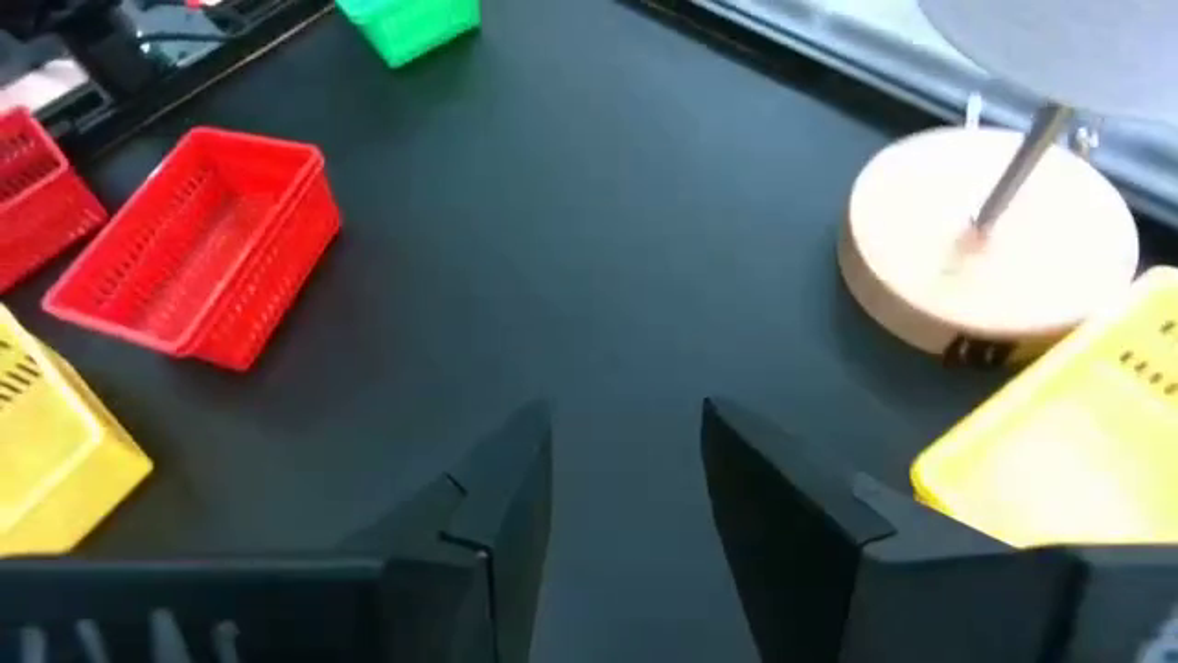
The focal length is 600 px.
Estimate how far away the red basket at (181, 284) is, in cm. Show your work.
Real size ≈ 12.0 cm
Opposite edges: (132, 197), (291, 300)
Apparent size = √((291 − 132)² + (300 − 197)²) = 189 px
Depth = focal length × real size / apparent size = 600 × 12.0 / 189 = 38.1 cm
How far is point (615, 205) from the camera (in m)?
0.399
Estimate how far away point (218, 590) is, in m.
0.034
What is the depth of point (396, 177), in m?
0.445
